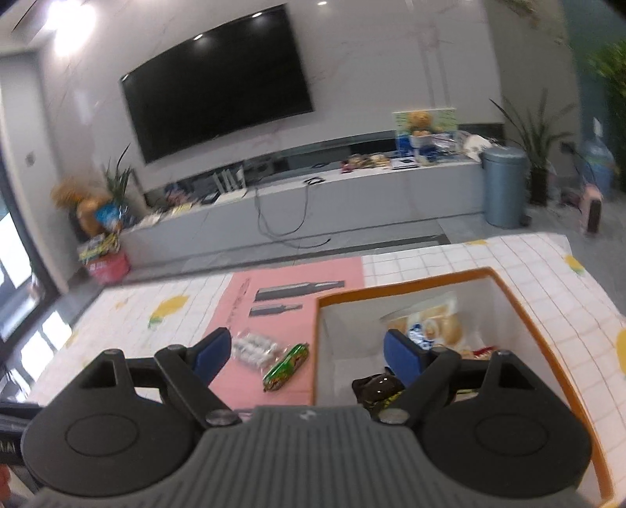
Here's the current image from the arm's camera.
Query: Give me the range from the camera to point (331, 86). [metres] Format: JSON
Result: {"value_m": 1.45}
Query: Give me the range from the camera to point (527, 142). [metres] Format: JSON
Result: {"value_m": 1.30}
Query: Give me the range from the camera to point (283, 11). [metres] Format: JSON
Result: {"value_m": 1.15}
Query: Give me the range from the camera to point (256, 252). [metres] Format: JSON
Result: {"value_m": 1.69}
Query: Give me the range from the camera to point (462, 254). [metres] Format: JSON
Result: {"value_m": 0.51}
